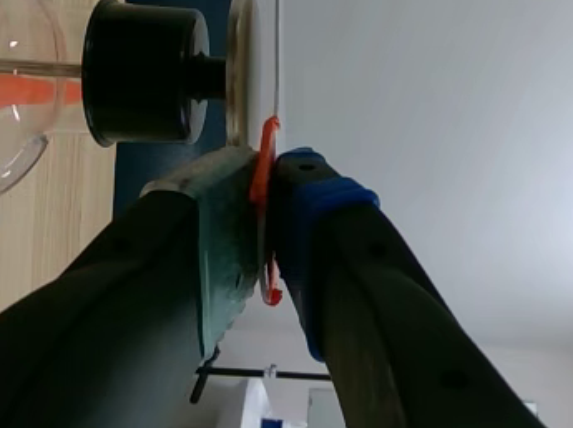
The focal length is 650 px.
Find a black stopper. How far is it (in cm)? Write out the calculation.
Location: (150, 75)
Edges: (82, 71), (225, 71)
Apparent size = 225 − 82 = 143 px
True size ≈ 3.3 cm
Depth = focal length × true size / apparent size = 650 × 3.3 / 143 = 15.0 cm
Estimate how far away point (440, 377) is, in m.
0.067
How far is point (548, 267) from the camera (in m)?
1.910
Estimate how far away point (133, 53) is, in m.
0.152
